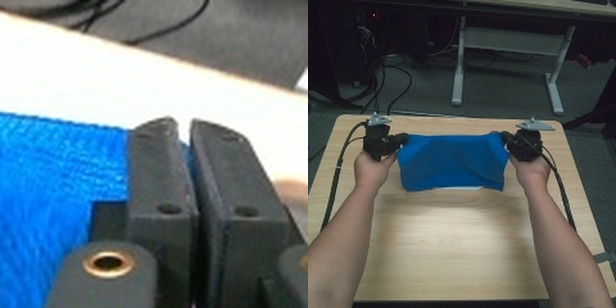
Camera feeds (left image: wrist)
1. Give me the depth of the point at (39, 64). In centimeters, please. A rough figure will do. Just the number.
36
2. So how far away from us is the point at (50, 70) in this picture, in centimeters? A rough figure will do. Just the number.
36
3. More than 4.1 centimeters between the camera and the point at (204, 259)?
Yes.
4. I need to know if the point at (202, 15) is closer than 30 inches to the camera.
No.
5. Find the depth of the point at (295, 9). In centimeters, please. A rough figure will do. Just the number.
160
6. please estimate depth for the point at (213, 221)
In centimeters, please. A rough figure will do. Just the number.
8
